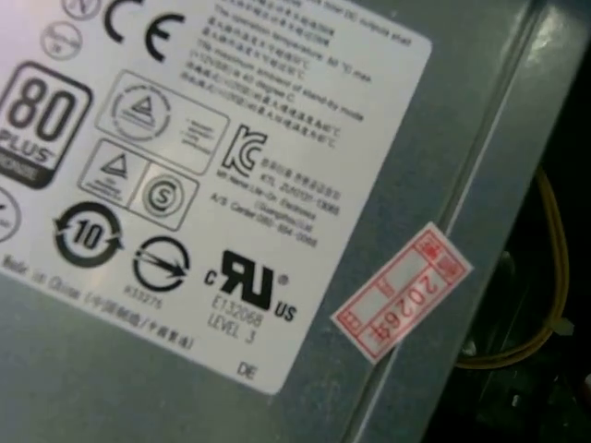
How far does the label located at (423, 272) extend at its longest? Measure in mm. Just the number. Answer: 15
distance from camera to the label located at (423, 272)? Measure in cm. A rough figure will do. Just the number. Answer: 4
